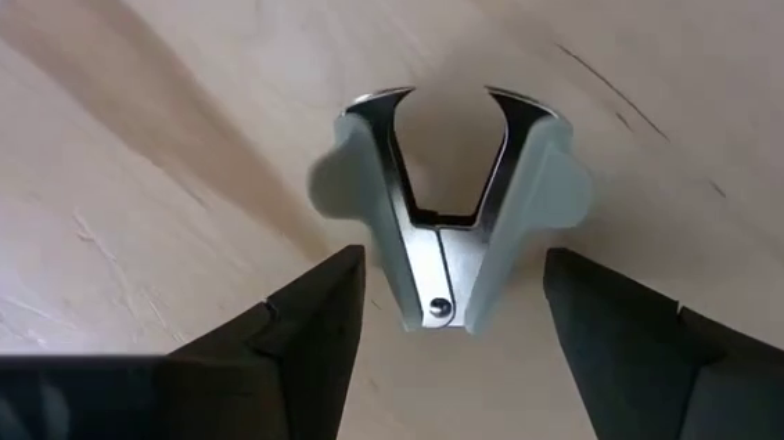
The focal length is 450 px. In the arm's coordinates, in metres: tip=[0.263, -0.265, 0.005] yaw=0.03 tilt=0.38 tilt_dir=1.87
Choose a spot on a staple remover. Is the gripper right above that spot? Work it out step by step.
Staple remover: at (431, 266)
Where the gripper would land: (460, 276)
Error right in the image ≈ -0.006 m
Error up in the image ≈ 0.003 m
Image right, in the arm's axes = (cos(yaw), sin(yaw)) = (cos(0.03), sin(0.03)) = (1.000, 0.030)
Image up, in the arm's axes = (-sin(yaw), cos(yaw)) = (-0.030, 1.000)
Move = error right × image right + error up × image up = -0.006 × (1.000, 0.030) + 0.003 × (-0.030, 1.000) = (-0.006, 0.003) m
Goal = tip + move = (0.263, -0.265) + (-0.006, 0.003) = (0.257, -0.262) m
Length of the move = √((-0.006)² + 0.003²) = 0.007 m
Lined up (within 0.02 m)? 0.007 < 0.02, so yes
